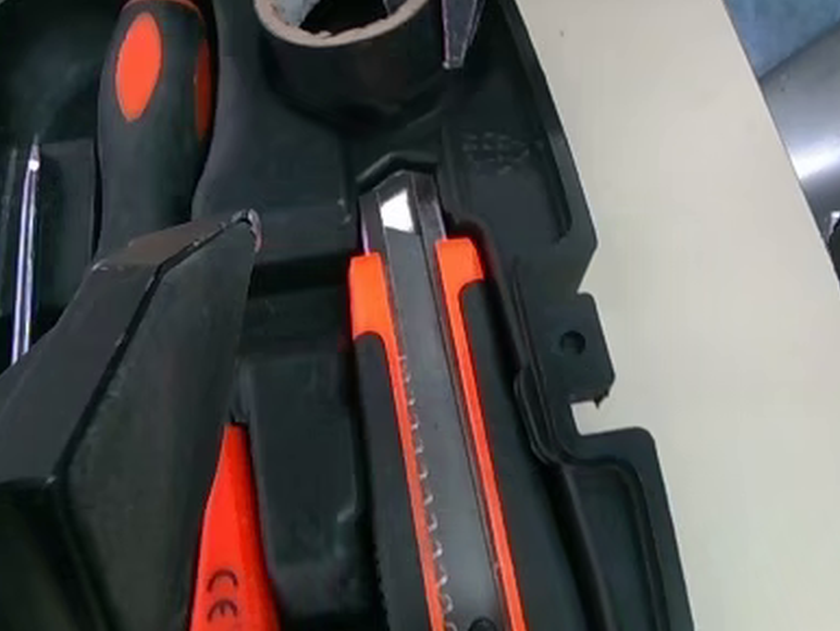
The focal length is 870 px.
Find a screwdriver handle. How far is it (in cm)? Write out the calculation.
Pixel: (155, 85)
Opposite edges: (98, 124), (209, 126)
Size in pixels = √((209 − 98)² + (126 − 124)²) = 111 px
Physical size ≈ 2.5 cm
Depth = focal length × physical size / size in pixels = 870 × 2.5 / 111 = 19.6 cm
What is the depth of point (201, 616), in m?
0.146
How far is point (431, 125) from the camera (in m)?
0.200
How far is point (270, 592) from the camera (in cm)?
15.1
